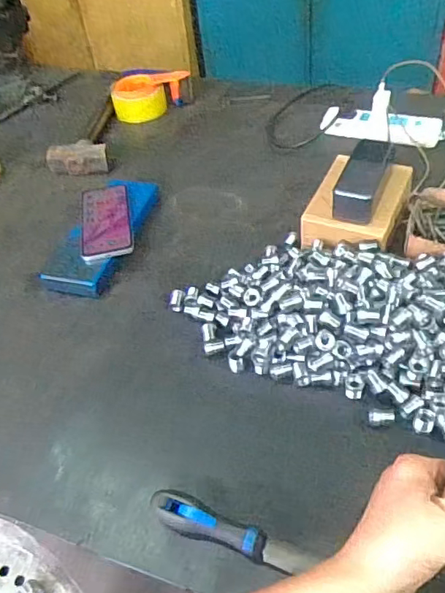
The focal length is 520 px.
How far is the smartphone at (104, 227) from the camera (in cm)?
79.1
